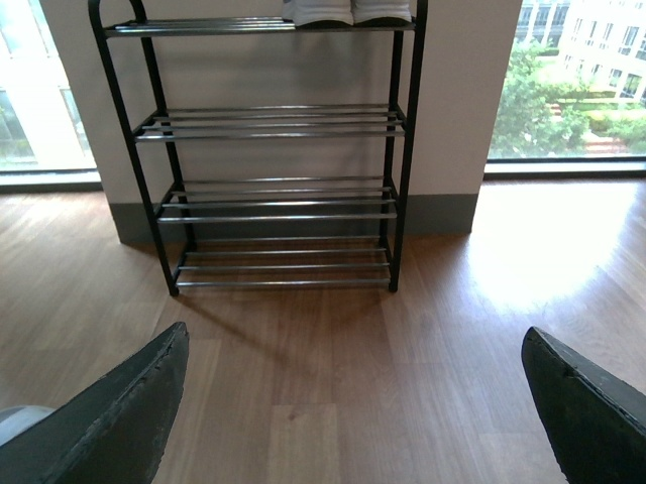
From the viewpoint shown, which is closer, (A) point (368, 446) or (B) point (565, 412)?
(B) point (565, 412)

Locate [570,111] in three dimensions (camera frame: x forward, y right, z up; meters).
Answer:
(1.315, 0.818, 0.448)

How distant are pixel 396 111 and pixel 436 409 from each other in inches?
23.37

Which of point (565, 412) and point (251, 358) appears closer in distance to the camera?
point (565, 412)

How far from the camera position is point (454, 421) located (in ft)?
2.074

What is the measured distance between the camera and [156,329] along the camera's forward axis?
80.2cm

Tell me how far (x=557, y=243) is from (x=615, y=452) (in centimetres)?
114.6

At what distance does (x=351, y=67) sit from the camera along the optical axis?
0.850 meters

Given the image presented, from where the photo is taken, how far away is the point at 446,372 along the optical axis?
71.1 centimetres

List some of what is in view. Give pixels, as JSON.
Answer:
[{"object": "pale wall", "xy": [274, 71]}]

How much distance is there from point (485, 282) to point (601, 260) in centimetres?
33.4

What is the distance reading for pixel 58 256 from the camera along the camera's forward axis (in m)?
1.025

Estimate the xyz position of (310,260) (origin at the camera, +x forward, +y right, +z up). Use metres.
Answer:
(1.006, -0.032, -0.035)

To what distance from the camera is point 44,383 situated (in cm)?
69.4

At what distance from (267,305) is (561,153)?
3.848 feet

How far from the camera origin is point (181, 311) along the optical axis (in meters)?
0.848

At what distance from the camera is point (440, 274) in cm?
94.8
